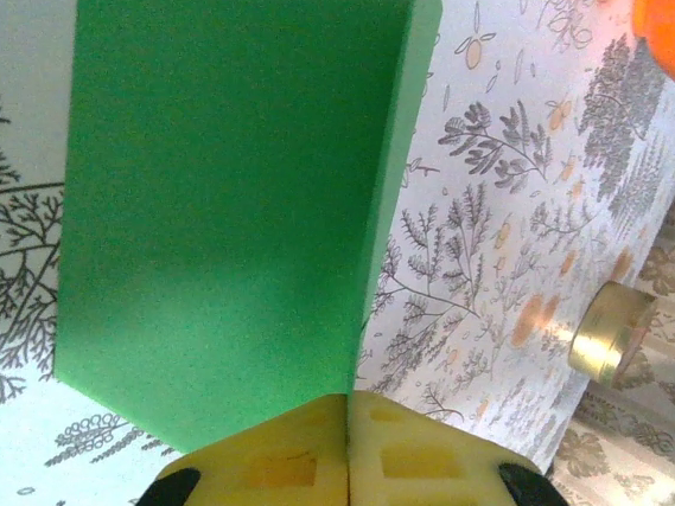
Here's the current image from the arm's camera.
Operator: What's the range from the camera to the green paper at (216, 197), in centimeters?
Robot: 9.5
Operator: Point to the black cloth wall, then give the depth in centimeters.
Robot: Not in view
